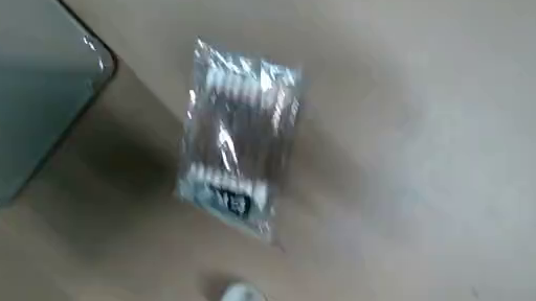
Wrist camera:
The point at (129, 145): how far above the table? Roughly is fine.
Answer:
0 inches
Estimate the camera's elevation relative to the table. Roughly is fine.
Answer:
11 inches
